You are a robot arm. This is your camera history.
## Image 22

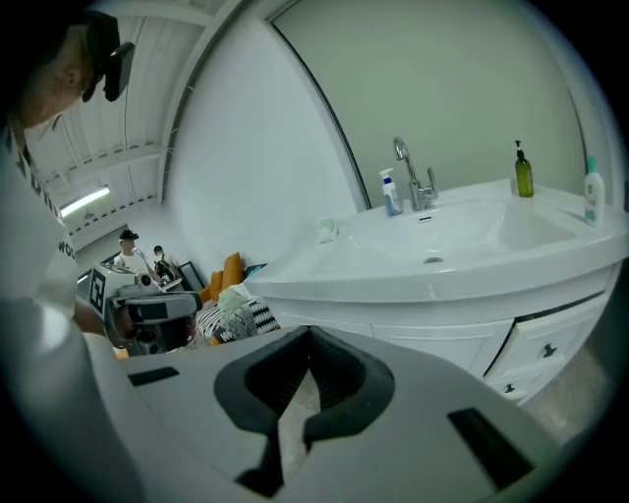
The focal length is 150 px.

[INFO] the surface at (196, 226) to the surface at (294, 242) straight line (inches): 67.8
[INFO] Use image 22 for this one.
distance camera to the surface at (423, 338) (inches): 9.1
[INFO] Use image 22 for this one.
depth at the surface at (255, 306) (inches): 31.6
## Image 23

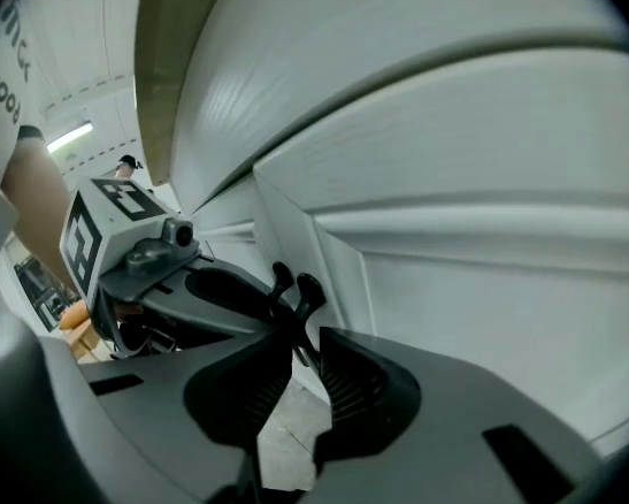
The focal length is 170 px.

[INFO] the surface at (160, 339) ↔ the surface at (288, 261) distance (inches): 4.4
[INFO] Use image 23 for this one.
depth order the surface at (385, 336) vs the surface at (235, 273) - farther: surface at (235, 273)
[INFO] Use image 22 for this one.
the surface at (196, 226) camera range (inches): 68.9
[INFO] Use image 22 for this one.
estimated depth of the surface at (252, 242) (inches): 46.1
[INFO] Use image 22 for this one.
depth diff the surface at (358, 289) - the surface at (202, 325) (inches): -36.1
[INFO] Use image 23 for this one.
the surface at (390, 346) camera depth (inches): 3.3
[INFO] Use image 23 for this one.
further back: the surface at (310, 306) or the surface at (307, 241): surface at (310, 306)
